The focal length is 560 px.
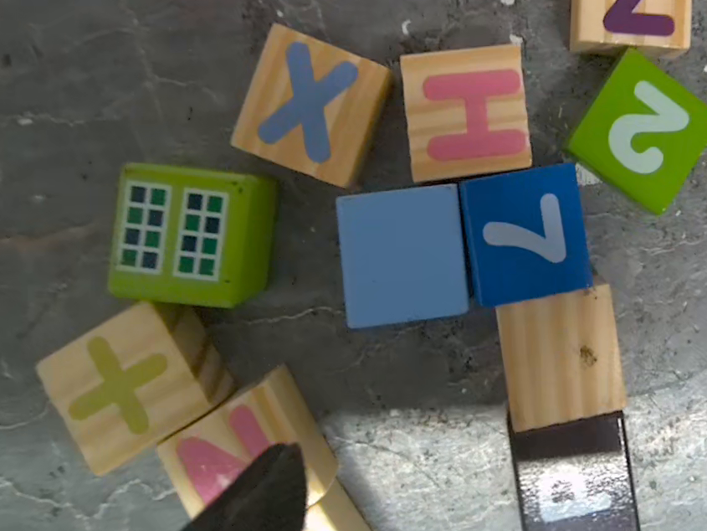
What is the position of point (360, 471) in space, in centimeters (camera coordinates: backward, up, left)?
(-16.5, -5.0, -0.4)

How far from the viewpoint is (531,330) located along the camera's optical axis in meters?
0.136

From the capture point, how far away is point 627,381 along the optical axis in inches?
5.76

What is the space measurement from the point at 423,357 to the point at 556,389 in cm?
3.7

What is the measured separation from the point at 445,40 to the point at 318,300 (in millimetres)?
73

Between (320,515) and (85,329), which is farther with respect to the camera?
(85,329)

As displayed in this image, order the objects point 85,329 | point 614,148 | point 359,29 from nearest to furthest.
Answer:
point 614,148, point 359,29, point 85,329

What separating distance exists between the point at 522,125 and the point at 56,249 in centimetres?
12.3

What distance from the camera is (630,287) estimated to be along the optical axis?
14.3 centimetres

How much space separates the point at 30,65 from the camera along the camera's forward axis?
17.0 cm

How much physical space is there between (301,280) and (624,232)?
0.287 ft

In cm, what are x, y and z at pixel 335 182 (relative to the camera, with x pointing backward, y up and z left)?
(-14.2, 1.9, 0.3)

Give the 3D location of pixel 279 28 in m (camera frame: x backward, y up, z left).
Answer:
(-0.140, 0.054, 0.017)

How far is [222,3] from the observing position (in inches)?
6.18

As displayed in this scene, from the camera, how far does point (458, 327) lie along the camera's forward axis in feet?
0.506

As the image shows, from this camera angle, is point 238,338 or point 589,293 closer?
point 589,293

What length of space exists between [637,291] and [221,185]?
108 mm

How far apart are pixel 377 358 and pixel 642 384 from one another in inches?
2.86

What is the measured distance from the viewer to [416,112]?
0.443ft

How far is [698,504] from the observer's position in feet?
0.481

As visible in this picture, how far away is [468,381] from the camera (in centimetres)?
15.6

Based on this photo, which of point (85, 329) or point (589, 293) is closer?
point (589, 293)

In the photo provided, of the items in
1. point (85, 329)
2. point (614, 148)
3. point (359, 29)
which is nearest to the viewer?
point (614, 148)
